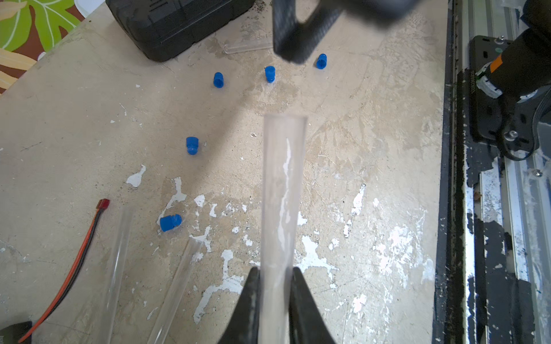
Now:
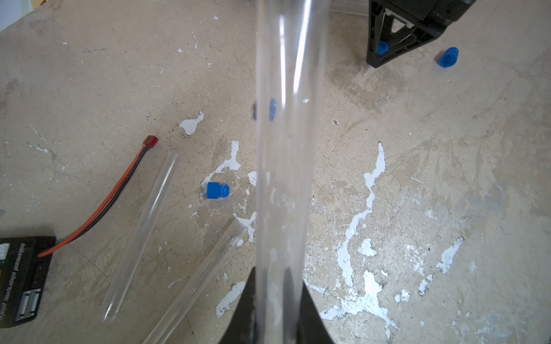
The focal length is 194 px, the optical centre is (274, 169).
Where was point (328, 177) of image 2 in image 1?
[258, 178]
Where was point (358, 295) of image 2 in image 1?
[302, 257]
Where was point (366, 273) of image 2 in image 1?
[303, 237]
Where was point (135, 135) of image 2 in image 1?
[87, 204]
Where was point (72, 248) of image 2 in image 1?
[50, 324]
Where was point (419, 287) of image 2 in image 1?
[343, 232]
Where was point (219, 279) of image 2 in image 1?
[190, 292]
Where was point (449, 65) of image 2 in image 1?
[324, 66]
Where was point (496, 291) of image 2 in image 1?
[395, 212]
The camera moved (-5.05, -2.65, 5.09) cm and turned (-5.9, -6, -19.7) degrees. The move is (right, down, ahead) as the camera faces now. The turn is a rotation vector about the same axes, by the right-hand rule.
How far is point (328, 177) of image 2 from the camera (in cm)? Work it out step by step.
Same point in image 1: (258, 178)
Lens distortion: small
With the camera's turn undone = (258, 178) rotated by (5.9, 6, 19.7) degrees = (279, 156)
Parallax in x = 279 − 328 = -49 px
Pixels from centre = 279 − 274 = 5 px
Depth = (focal length × move right − pixels from centre × move ahead) / parallax = (194 × (-5.05) − 5 × 5.09) / (-49) = (-979.7 − 25.45) / (-49) = -1005.15 / (-49) = 20.5 cm
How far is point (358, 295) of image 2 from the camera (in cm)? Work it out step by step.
Same point in image 1: (302, 257)
Lens distortion: small, but non-square pixels can throw off triangulation
Depth ≈ 17.3 cm
